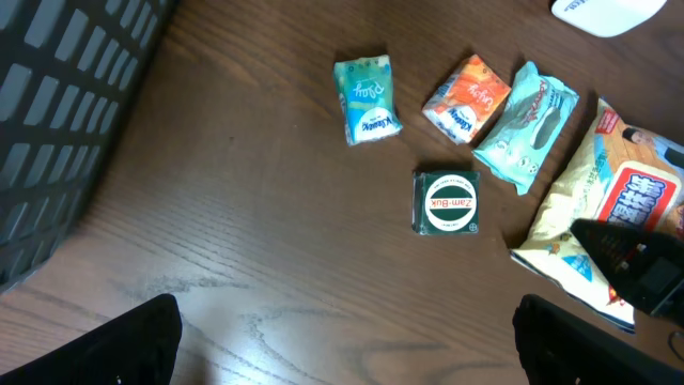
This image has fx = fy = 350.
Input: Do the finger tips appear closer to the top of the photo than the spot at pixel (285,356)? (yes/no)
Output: yes
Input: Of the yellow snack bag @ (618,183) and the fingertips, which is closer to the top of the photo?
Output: the yellow snack bag @ (618,183)
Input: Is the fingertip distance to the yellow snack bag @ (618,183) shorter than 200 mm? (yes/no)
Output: no
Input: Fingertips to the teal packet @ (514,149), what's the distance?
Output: around 307 mm
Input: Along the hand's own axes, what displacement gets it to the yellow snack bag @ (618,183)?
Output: 277 mm to the right / 72 mm down / 247 mm forward
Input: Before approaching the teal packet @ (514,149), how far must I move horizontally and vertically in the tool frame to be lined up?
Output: 167 mm to the right / 39 mm down
